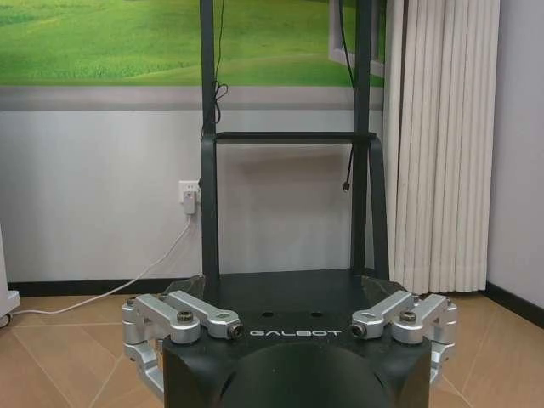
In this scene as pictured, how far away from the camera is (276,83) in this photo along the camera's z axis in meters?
1.215

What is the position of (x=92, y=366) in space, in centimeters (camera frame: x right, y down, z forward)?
(-44.2, 40.5, 83.3)

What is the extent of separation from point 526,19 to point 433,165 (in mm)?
518

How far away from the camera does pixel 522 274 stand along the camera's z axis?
1091 mm

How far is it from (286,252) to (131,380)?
0.697m

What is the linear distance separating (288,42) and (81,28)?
724 millimetres

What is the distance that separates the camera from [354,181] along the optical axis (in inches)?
46.44

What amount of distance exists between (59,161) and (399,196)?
1.220 metres

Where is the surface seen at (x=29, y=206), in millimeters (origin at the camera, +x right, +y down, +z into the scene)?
(-876, -2, 1214)

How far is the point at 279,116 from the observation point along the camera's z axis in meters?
1.233

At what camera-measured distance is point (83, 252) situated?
1.251 m

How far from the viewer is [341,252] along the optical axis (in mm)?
1323

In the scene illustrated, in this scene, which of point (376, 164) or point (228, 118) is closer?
point (376, 164)

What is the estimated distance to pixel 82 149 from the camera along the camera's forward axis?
1199 mm

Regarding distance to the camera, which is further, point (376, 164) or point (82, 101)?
point (82, 101)

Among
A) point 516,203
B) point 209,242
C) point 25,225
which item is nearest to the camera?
point 209,242

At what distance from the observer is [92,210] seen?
1.232m

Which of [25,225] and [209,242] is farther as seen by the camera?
[25,225]

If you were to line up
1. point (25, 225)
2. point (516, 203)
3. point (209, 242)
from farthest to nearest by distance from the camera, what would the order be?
point (25, 225)
point (516, 203)
point (209, 242)

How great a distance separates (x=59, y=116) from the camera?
117.7cm

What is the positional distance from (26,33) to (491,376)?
1.727 metres

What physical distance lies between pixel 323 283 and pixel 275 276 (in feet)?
0.584

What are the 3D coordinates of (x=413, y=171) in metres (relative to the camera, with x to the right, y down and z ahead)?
(0.504, -0.122, 1.143)
